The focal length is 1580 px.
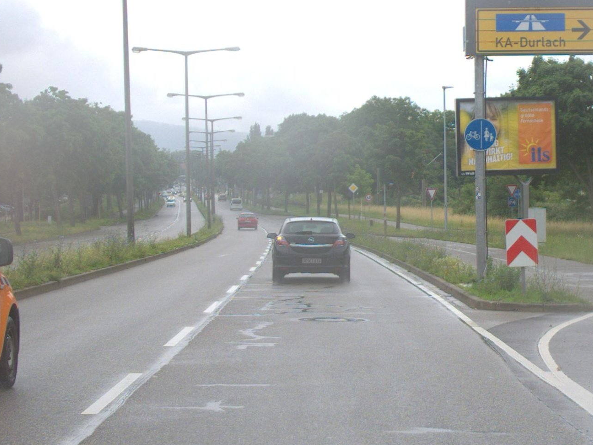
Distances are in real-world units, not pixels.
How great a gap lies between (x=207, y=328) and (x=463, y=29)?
1067 cm

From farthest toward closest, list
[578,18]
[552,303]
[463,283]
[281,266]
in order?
[281,266] > [463,283] > [578,18] > [552,303]

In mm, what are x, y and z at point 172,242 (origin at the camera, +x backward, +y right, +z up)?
(-57771, -4507, -714)

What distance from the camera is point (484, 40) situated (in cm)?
2872

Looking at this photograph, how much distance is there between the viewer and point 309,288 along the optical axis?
3080 cm

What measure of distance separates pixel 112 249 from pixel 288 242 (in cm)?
711

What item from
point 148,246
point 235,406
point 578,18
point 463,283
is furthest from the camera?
point 148,246

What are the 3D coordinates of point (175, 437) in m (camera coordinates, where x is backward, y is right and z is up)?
(-10.63, -0.81, -1.44)

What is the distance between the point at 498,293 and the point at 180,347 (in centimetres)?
925

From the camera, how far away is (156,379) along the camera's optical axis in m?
14.4

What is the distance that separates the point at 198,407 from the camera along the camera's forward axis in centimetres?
1223

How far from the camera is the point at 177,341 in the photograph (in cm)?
1839

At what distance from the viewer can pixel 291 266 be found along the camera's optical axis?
109 ft

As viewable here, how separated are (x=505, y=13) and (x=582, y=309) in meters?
6.54

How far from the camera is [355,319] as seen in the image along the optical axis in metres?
22.4

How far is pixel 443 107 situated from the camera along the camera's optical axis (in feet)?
95.0

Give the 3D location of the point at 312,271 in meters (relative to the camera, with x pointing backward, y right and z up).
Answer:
(-33.17, 0.35, -1.03)

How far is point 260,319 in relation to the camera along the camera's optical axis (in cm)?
2229

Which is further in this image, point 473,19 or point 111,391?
point 473,19

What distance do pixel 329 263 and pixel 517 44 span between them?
6.88 meters

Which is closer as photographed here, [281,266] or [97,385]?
[97,385]

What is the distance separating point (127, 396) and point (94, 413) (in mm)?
1389

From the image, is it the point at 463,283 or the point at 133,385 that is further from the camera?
the point at 463,283
